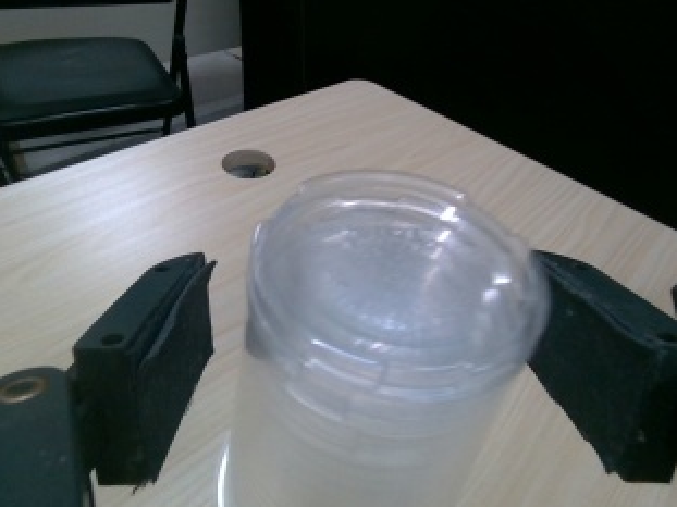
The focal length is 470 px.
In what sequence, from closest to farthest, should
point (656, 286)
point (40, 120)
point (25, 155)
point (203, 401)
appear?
point (203, 401) → point (656, 286) → point (40, 120) → point (25, 155)

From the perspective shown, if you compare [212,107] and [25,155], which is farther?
[212,107]

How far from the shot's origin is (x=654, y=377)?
6.9cm

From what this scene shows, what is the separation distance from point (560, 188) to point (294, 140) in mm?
266

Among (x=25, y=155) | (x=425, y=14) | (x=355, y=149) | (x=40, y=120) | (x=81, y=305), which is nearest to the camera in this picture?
(x=81, y=305)

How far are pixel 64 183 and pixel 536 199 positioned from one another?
41.6 centimetres

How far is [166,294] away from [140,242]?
0.281 meters

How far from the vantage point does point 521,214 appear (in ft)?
1.409

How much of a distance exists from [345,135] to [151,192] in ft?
0.679

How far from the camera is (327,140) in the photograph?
1.572 ft

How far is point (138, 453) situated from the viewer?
69mm

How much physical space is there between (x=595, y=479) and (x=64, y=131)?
40.46 inches

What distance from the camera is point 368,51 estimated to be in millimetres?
1161

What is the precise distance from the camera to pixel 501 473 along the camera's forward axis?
0.251 meters

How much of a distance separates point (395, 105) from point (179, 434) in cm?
44.5

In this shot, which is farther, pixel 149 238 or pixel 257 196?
pixel 257 196

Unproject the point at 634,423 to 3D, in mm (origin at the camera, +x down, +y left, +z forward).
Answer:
(26, -44, 72)

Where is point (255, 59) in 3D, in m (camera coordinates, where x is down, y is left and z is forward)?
(-0.586, 0.251, 1.414)

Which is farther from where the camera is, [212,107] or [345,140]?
[212,107]

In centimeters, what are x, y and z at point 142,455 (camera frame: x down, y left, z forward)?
(3.0, 2.9, 7.0)

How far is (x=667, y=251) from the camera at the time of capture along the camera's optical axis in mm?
416

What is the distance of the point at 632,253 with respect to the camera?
1.340 feet

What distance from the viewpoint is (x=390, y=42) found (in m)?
1.104
